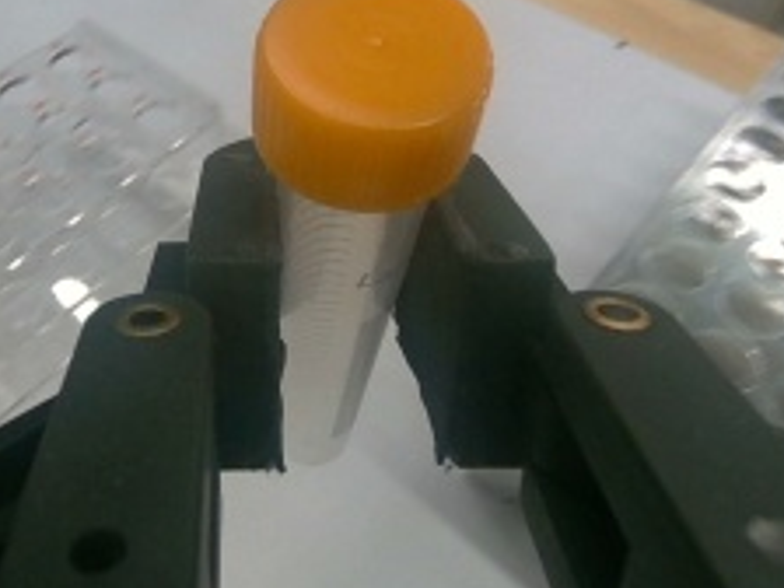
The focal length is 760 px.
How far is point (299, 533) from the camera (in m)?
0.24
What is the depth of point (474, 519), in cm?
24.9
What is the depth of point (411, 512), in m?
0.25
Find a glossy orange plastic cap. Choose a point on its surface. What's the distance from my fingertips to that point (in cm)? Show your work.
Where the fingertips would meet: at (343, 254), depth ≈ 11.2 cm
Glossy orange plastic cap: at (372, 71), depth ≈ 5.9 cm
Forward = object depth - fingertip depth = 5.9 - 11.2 = -5.3 cm
Right of the fingertips ≈ -0.2 cm
Down from the fingertips ≈ -1.7 cm
Total distance = sqrt(forward^2 + right^2 + down^2) = sqrt((-5.3)^2 + (-0.2)^2 + (-1.7)^2) = 5.6 cm
